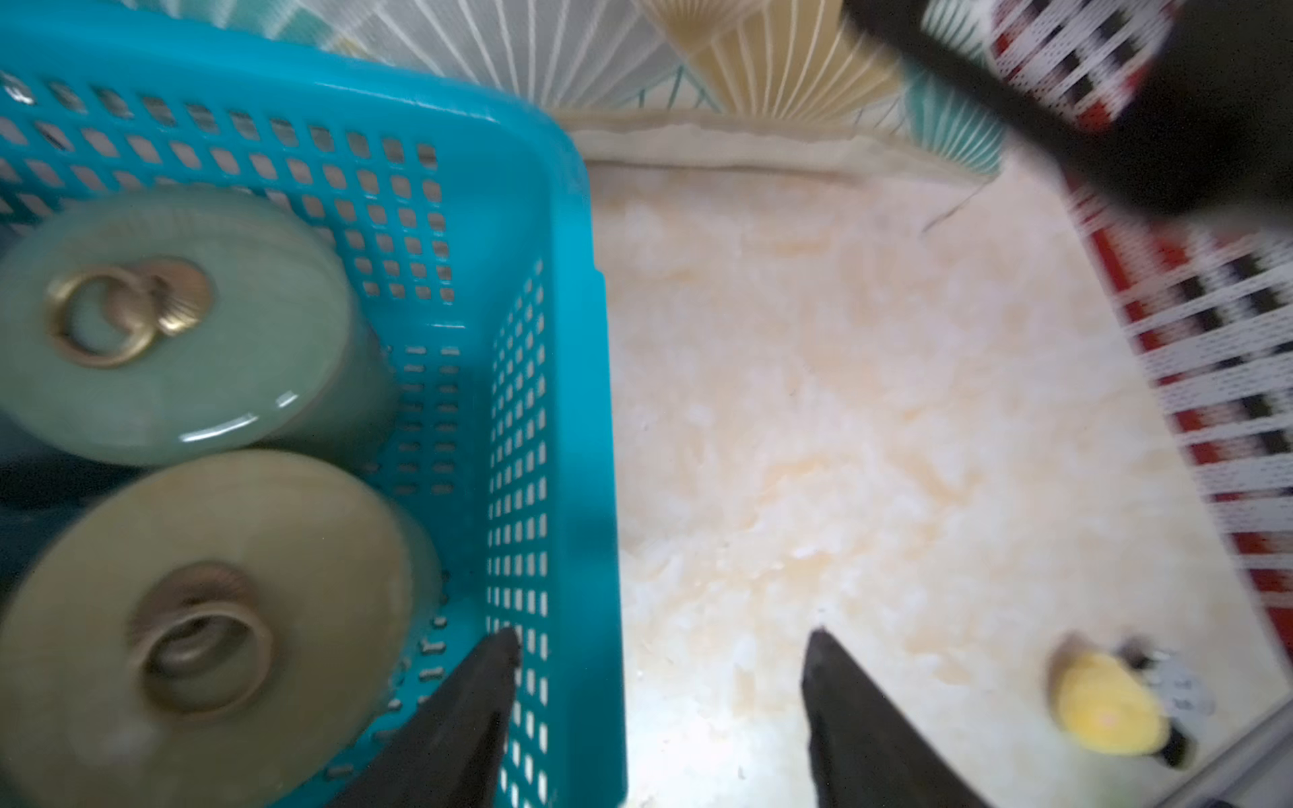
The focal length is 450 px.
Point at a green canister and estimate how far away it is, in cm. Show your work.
Location: (186, 334)
Edges: (197, 456), (200, 187)
Span in the image = √((200 − 197)² + (456 − 187)²) = 269 px
Actual span ≈ 7.4 cm
Distance from the camera = focal length × actual span / span in the image = 450 × 7.4 / 269 = 12.4 cm
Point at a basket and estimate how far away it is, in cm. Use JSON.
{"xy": [433, 178], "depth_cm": 17.0}
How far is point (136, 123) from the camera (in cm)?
14.0
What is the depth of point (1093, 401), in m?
0.378
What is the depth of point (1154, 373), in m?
0.459
